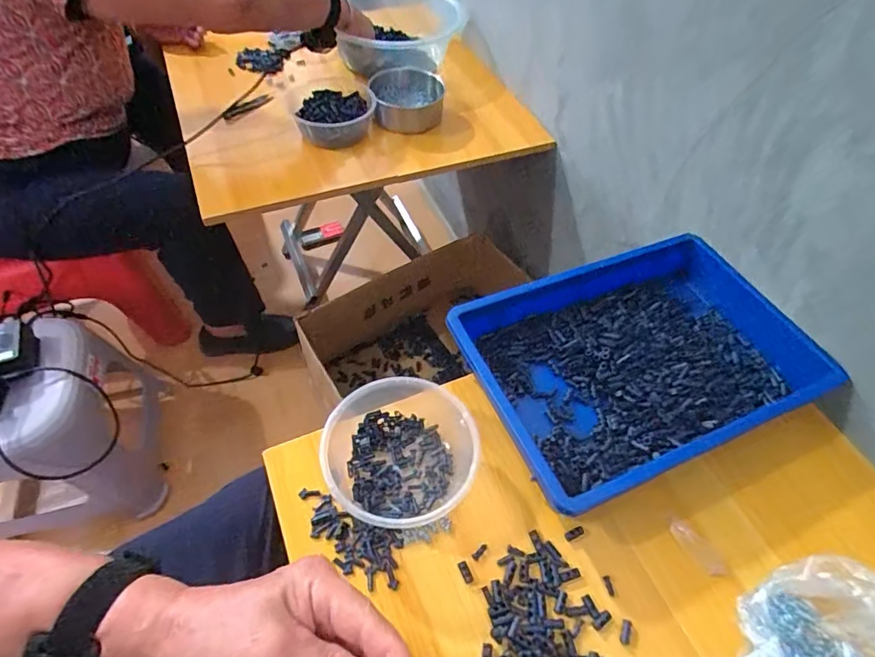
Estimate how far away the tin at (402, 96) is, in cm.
86.8
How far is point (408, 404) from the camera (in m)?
0.443
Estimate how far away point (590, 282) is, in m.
0.515
